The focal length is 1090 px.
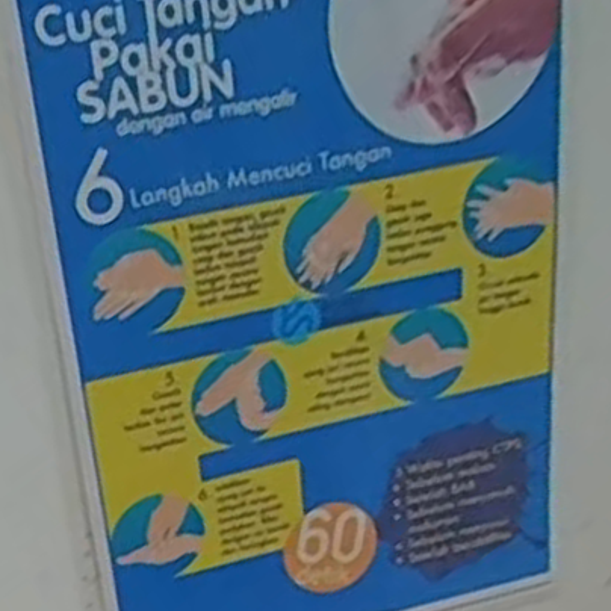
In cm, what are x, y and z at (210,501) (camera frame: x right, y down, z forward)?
(-3.6, 7.5, 41.5)

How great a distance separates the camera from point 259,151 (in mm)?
390

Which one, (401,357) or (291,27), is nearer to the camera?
(291,27)

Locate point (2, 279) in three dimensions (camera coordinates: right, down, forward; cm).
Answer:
(-10.5, -1.0, 37.3)

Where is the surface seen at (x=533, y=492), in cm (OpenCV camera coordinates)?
(9.5, 7.9, 47.4)

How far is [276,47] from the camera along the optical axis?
1.261 ft

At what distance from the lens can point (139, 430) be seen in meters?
0.395

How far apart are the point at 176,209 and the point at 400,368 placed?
0.111 metres

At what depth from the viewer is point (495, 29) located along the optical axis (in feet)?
1.375

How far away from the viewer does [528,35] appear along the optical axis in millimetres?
424

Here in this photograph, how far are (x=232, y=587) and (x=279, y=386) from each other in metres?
0.086

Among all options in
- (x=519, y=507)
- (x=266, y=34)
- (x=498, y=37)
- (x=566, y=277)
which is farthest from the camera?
(x=566, y=277)

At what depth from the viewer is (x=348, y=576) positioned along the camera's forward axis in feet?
1.467

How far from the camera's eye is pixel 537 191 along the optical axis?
44.0 cm

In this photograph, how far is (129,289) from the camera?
0.379m

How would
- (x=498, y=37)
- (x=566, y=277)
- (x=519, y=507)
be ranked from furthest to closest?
(x=566, y=277)
(x=519, y=507)
(x=498, y=37)

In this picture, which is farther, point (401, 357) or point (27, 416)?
point (401, 357)

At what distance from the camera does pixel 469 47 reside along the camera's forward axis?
0.419 metres

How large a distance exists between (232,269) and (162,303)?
2.8 centimetres

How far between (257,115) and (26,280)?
0.097 m

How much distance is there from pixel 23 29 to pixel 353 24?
0.114 m

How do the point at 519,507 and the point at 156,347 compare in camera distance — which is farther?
the point at 519,507

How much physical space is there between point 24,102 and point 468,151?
164 millimetres
